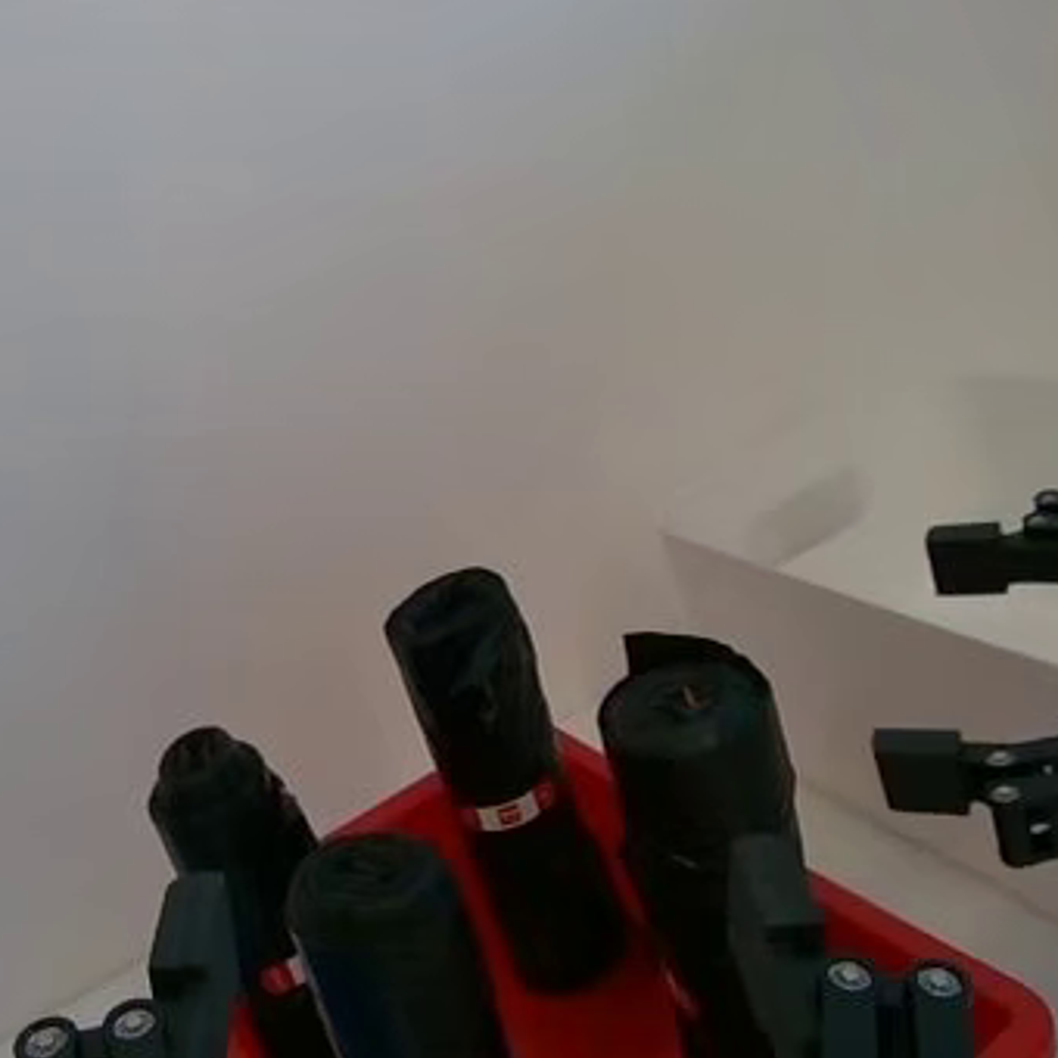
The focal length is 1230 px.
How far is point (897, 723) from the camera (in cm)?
44.4
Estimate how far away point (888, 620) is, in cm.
41.9
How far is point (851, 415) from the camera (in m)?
0.599
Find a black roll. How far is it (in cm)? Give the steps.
Pixel: (381, 928)
Endpoints: (330, 1028), (483, 974)
Size in the image = √((483 − 330)² + (1028 − 974)²) = 162 px
Physical size ≈ 3.7 cm
Distance = focal length × physical size / size in the image = 1230 × 3.7 / 162 = 28.1 cm
